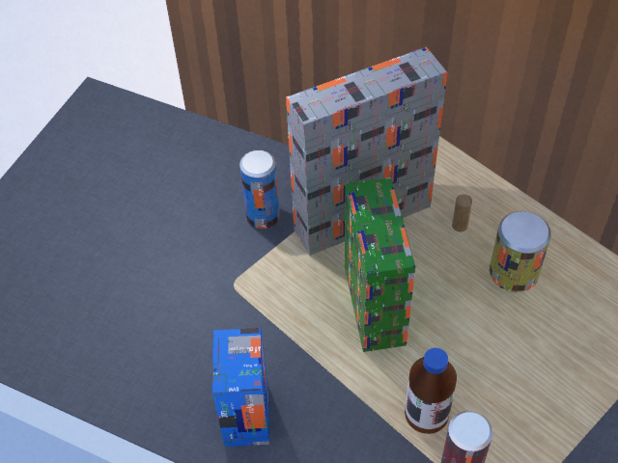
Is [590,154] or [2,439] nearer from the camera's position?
[2,439]

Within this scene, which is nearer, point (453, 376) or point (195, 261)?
point (453, 376)

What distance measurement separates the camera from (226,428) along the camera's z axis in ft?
4.11

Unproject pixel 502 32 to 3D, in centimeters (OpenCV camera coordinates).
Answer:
(32.3, -33.3, 160.5)

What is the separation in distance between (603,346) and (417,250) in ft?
1.01

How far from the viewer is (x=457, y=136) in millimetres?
1844

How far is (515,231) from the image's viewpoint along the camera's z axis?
1.36m

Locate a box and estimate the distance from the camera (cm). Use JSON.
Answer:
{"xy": [364, 141], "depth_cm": 132.6}

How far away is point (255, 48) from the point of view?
1909 mm

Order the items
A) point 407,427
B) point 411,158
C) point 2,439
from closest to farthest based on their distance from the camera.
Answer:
point 2,439, point 407,427, point 411,158

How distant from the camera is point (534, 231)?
1362 mm

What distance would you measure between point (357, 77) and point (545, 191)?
0.69m

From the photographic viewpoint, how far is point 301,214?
56.26 inches

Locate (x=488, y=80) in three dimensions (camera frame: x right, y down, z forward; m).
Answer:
(0.317, -0.267, 1.701)

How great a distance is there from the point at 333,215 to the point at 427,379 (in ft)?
1.06

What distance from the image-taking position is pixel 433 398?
1217 mm

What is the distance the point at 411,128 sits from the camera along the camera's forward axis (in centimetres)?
135.3

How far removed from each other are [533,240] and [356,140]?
0.29 meters
